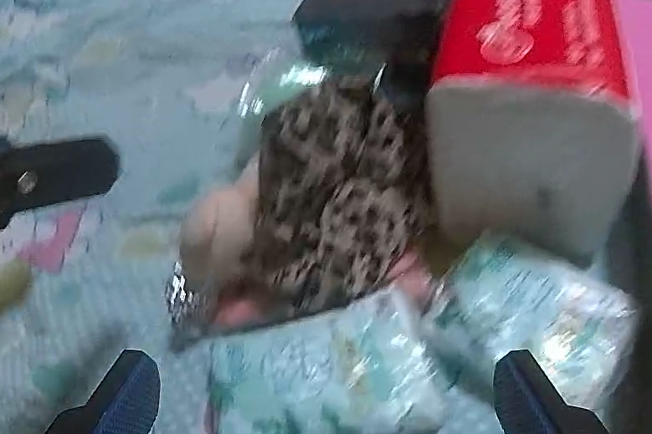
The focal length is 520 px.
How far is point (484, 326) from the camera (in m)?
0.173
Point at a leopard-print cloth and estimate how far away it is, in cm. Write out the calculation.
Position in the image: (342, 202)
Opposite edges: (331, 306), (357, 77)
Size in the image = sqrt((357 - 331)^2 + (306 - 77)^2) = 230 px
Real size: about 8.3 cm
Depth = focal length * real size / size in the image = 520 * 8.3 / 230 = 18.8 cm
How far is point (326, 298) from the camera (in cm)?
17.8
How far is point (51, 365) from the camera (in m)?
0.213
